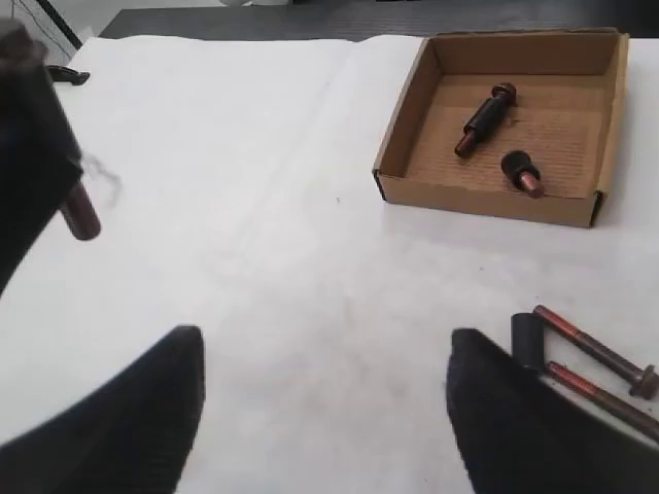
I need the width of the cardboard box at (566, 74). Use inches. Around 6.2 in, I'd say.
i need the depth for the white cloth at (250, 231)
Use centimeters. About 43.0 cm from the camera.
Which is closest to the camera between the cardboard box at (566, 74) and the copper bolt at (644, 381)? Going with the copper bolt.
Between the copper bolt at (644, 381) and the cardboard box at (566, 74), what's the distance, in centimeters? Around 25.8 cm, point to point.
